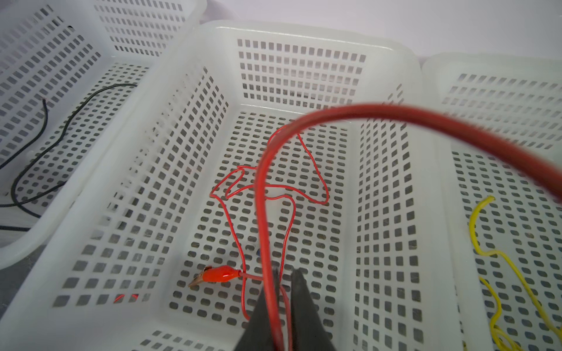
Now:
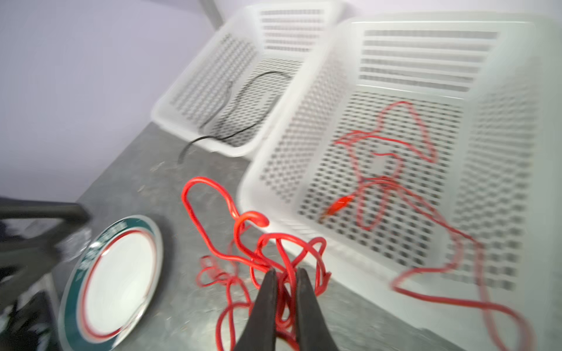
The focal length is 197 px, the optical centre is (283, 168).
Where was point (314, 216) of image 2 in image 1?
[193, 307]
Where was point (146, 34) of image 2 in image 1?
out of view
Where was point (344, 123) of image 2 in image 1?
[230, 156]
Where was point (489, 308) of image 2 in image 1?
out of view
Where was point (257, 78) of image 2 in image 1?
[103, 92]
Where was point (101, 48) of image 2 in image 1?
out of view
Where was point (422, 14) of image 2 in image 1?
[295, 26]
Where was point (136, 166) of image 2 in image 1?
out of view
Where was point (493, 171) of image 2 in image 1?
[383, 215]
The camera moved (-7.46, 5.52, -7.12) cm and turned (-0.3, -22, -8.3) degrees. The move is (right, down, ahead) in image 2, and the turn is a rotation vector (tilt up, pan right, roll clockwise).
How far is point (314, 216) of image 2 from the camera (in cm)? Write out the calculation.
Match in image 1: (193, 307)
Lens distortion: small, but non-square pixels can throw off triangulation
Estimated depth ≈ 29.9 cm
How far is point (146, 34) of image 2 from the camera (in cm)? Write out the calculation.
Match in image 1: out of view, so can't triangulate
Estimated depth ≈ 53.1 cm
